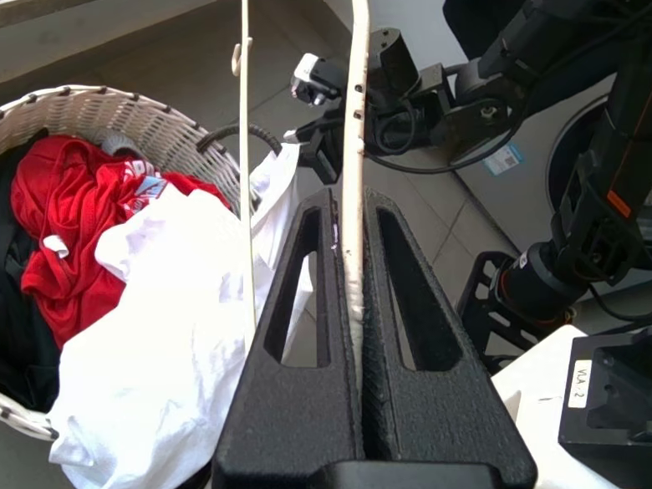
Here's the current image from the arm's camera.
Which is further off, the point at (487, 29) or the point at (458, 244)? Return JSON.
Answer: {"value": "point at (458, 244)"}
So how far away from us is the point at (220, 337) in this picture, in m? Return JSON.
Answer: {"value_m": 0.485}
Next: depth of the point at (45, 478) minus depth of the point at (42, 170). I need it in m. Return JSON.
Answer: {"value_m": 0.158}
